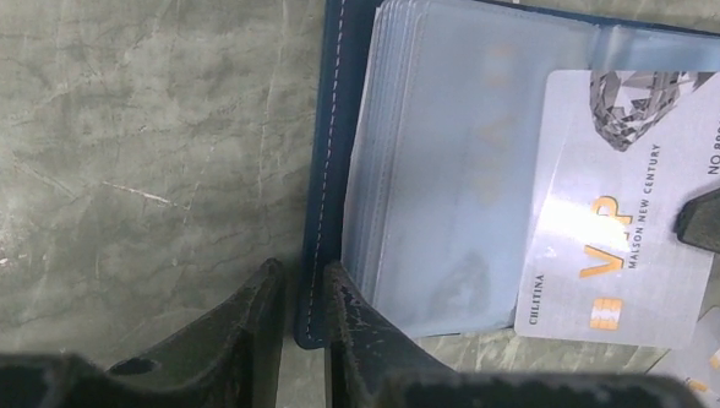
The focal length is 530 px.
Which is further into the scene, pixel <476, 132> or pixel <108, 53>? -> pixel <476, 132>
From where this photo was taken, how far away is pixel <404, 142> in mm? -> 139
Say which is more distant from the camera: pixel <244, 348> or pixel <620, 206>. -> pixel <620, 206>
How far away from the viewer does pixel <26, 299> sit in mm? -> 128
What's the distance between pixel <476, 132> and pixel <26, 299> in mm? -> 126
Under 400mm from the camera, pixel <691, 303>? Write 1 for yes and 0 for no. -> 1
